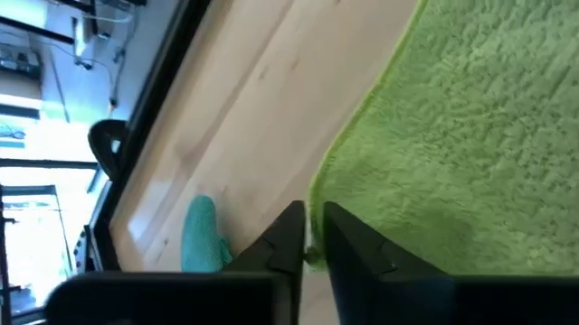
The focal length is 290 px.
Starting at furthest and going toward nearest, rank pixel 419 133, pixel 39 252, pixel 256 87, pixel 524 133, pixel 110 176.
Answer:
pixel 39 252
pixel 110 176
pixel 256 87
pixel 419 133
pixel 524 133

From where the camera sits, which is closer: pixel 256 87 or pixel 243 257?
pixel 243 257

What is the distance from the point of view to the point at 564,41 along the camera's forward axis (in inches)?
4.10

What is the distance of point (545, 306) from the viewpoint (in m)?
0.037

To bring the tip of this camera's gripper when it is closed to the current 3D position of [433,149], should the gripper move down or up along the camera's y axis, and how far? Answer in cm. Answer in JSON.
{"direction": "up", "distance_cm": 2.6}

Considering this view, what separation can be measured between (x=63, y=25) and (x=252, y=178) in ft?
12.288

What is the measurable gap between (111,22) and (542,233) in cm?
314.4

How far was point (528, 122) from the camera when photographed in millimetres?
106

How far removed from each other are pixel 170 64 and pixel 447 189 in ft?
0.868

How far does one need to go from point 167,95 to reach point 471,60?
0.269 metres

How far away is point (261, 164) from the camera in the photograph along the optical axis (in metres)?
0.207

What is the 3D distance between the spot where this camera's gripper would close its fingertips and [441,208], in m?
0.054

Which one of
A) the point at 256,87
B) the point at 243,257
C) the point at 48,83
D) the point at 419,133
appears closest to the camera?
the point at 243,257

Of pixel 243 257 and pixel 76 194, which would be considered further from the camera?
pixel 76 194

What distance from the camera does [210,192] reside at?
9.66 inches

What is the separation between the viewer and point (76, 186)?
2.853 meters

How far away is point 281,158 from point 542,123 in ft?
0.438

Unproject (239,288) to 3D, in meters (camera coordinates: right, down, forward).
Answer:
(-0.006, 0.015, 0.035)

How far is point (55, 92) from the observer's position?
3235 mm

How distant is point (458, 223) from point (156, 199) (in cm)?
28.2

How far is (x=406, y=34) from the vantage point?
14.4 centimetres

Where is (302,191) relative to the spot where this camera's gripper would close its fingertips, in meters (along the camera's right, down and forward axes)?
(-0.003, -0.003, 0.073)

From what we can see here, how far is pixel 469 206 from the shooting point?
0.116 m

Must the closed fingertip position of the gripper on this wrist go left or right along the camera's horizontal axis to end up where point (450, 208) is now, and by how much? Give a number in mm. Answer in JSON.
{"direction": "right", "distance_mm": 55}

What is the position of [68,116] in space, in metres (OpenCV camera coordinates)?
(-2.435, -0.539, 3.155)

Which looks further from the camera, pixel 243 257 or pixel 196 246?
pixel 196 246

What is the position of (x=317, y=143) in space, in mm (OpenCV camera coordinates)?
(15, -13, 178)
